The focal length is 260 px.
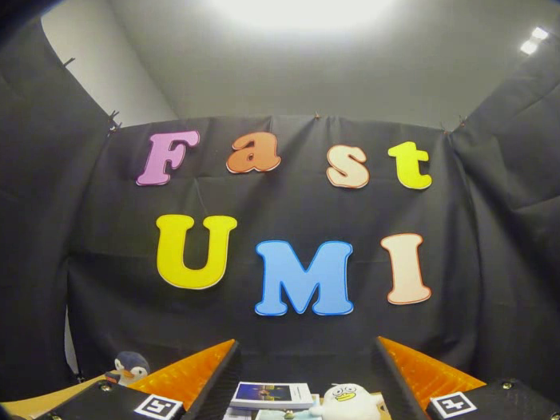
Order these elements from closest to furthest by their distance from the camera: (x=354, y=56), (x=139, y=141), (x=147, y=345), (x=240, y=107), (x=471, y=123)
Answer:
(x=147, y=345)
(x=471, y=123)
(x=139, y=141)
(x=354, y=56)
(x=240, y=107)

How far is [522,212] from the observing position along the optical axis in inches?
21.89

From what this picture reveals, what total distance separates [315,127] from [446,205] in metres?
0.733

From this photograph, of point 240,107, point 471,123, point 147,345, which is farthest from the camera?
point 240,107

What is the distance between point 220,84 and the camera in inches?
96.63

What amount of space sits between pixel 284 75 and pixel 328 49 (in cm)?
54.2

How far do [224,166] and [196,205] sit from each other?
23.3 centimetres

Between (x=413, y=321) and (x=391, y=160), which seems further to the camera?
(x=391, y=160)

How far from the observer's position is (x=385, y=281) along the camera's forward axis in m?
0.897

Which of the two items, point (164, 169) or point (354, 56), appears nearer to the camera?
point (164, 169)

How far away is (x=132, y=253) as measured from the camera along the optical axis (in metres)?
0.958

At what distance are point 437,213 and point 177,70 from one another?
2.775 m

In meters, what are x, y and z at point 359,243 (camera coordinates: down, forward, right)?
(0.146, 0.963, 0.302)

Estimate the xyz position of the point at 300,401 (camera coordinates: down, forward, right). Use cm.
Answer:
(56.6, 50.6, 3.9)

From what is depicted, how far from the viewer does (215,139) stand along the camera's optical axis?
1197mm

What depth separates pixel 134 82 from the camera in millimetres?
1973

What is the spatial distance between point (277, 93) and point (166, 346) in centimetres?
266.4

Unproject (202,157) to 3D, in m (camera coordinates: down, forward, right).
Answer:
(-0.281, 1.153, -0.357)

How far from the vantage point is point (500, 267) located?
61.7cm

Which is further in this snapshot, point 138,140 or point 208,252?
point 138,140

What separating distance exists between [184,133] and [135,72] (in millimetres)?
1697

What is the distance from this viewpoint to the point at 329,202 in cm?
104.0

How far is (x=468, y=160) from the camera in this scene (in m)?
0.930
